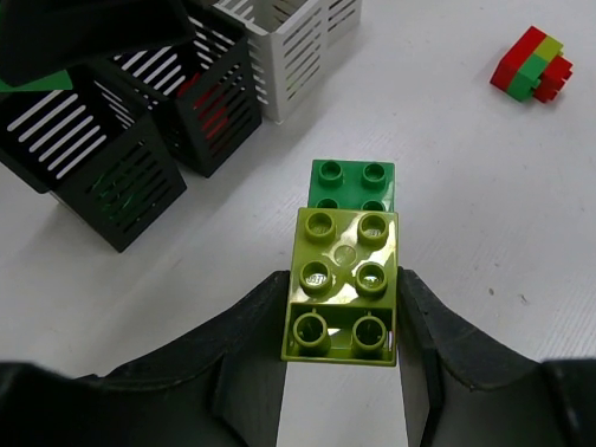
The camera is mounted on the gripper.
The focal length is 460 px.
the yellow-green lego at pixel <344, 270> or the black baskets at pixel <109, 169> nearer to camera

yellow-green lego

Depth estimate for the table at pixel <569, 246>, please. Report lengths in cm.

40.4

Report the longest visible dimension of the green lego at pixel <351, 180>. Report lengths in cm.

2.8

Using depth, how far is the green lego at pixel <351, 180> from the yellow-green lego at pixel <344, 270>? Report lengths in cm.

3.2

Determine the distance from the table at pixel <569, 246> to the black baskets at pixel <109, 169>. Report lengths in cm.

36.6

